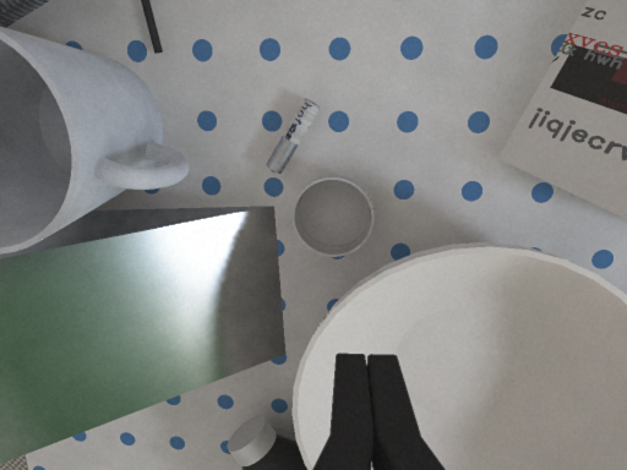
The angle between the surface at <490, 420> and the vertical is 81 deg.
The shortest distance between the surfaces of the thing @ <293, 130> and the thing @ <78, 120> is 4.4 centimetres.
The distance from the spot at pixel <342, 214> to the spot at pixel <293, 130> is 5.7 centimetres.
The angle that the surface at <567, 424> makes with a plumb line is 48 deg.
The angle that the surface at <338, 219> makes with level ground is 0 deg.
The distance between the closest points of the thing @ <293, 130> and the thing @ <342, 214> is 1.6 centimetres.
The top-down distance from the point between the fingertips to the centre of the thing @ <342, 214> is 2.5 centimetres.
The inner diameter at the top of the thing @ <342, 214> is 4.4 centimetres.
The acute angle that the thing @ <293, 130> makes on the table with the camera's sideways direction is 58 deg.
